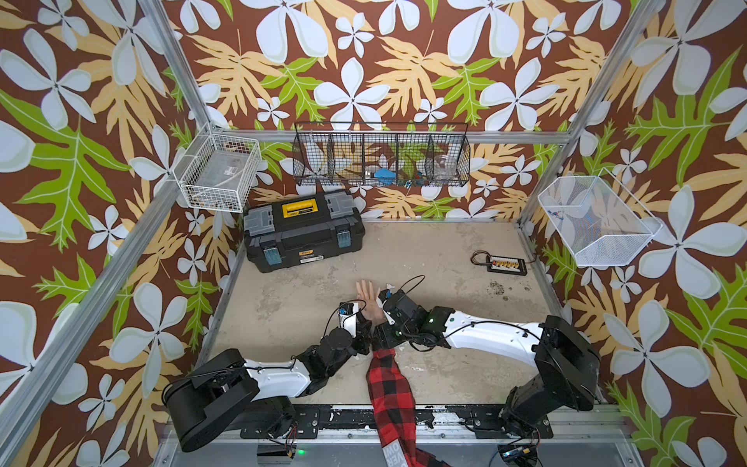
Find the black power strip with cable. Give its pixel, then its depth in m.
(507, 265), 1.070 m
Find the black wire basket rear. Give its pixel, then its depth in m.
(338, 154), 0.995 m
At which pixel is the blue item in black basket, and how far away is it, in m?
(386, 177), 0.958 m
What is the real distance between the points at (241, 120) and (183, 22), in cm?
25.8
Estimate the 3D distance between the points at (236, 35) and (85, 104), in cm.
40.0
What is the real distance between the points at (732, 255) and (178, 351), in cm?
127.7
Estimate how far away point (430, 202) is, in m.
1.20
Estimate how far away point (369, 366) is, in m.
0.84
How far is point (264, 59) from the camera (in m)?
0.79
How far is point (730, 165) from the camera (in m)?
0.52
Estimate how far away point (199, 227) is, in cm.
90.8
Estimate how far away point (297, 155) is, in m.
1.00
